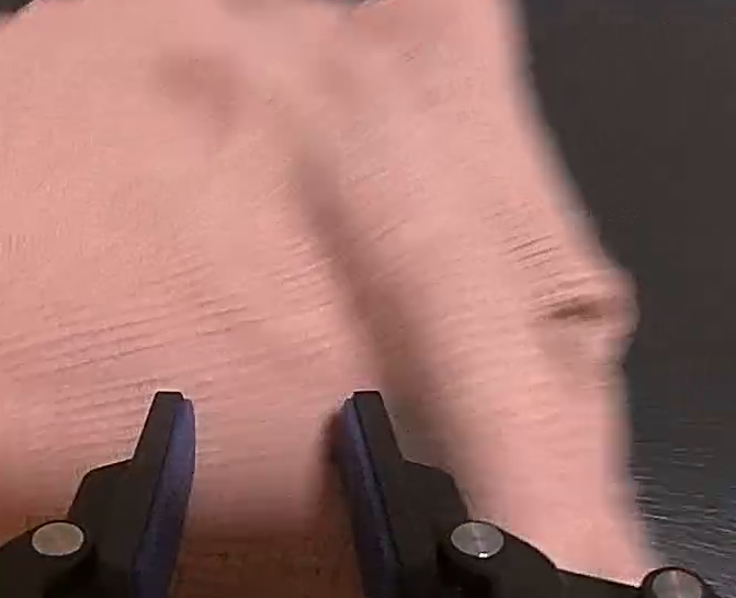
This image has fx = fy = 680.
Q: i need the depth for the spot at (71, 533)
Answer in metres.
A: around 0.074 metres
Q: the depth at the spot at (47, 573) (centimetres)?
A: around 6.7 centimetres
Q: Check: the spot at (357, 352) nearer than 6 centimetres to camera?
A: no
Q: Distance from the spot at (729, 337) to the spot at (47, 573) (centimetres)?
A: around 18.4 centimetres
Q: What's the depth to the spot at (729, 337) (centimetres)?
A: around 18.0 centimetres
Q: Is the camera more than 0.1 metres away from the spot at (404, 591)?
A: no
